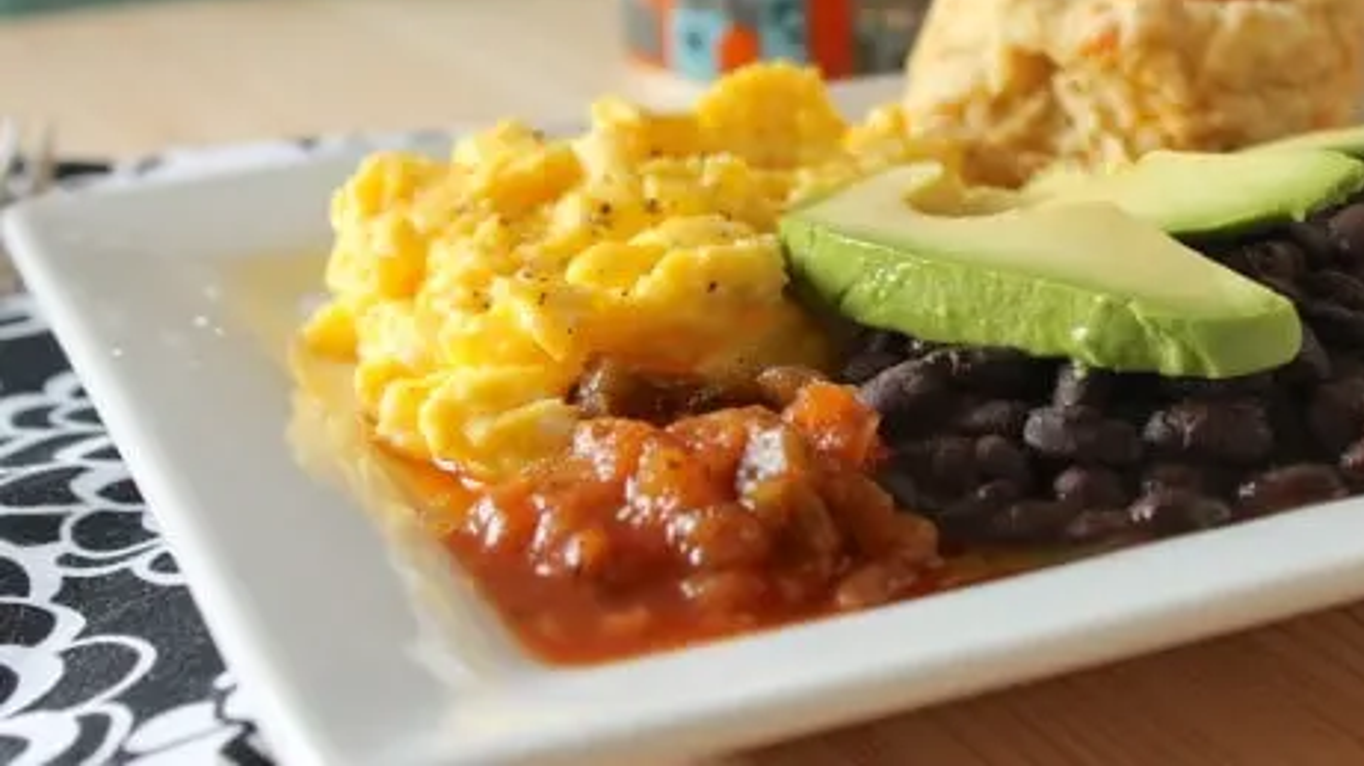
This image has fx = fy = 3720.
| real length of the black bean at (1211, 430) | 16 millimeters |
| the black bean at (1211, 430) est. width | 7 millimeters |
